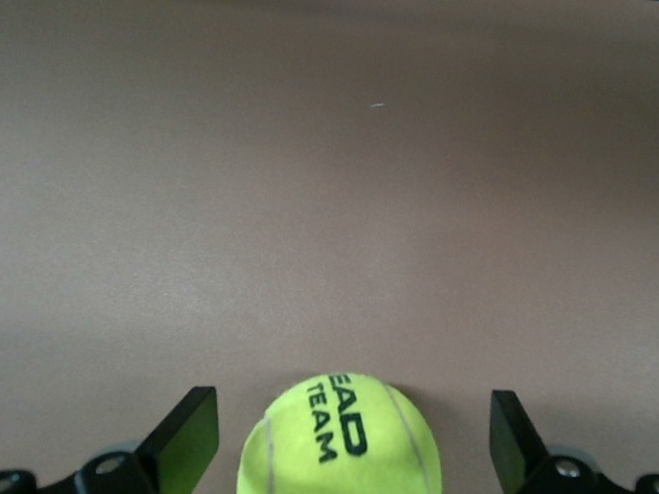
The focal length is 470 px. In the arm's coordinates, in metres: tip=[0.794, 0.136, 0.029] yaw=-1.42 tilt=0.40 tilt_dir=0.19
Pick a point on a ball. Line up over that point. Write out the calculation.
Ball: pixel (341, 450)
Going straight down, the gripper lands at: (357, 401)
Offset right in the image ≈ -0.003 m
Offset up in the image ≈ -0.012 m
Image right, in the arm's axes = (cos(yaw), sin(yaw)) = (cos(-1.42), sin(-1.42)) = (0.150, -0.989)
Image up, in the arm's axes = (-sin(yaw), cos(yaw)) = (0.989, 0.150)
Move = offset right × image right + offset up × image up = -0.003 × (0.150, -0.989) + (-0.012) × (0.989, 0.150) = (-0.012, 0.001) m
New position = tip + move = (0.794, 0.136) + (-0.012, 0.001) = (0.782, 0.137) m
Length of the move = √((-0.012)² + 0.001²) = 0.012 m
Lined up before moving (within 0.02 m)? 0.012 < 0.02, so yes
